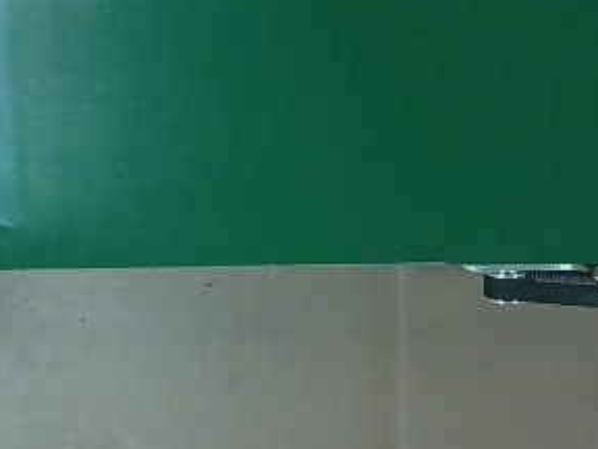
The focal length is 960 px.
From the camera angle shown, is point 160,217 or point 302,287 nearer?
point 160,217

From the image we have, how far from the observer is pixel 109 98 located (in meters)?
0.41

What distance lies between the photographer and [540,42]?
0.39 metres

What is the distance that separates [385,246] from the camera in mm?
415

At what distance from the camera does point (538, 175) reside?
0.40 m

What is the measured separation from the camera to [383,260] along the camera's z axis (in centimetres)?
41.6

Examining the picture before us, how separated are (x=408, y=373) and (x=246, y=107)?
18.2cm

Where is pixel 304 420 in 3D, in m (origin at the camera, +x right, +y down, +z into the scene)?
(0.003, 0.102, 0.516)

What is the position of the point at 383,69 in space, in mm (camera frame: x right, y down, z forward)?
(35, -65, 396)

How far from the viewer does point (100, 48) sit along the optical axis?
1.312ft

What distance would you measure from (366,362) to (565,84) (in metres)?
0.19

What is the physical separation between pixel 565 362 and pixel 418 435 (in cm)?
8.6

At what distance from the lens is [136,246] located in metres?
0.42

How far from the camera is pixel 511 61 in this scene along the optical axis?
15.46 inches

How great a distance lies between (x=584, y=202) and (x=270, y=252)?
0.14 m

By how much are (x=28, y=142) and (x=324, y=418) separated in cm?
21.4

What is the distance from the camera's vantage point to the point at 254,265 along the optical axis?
419mm

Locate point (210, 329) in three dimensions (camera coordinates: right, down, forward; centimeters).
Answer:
(-4.5, 5.4, 50.6)

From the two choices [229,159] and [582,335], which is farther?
[582,335]

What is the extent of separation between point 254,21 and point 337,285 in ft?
0.52

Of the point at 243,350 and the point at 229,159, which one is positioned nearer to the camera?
the point at 229,159
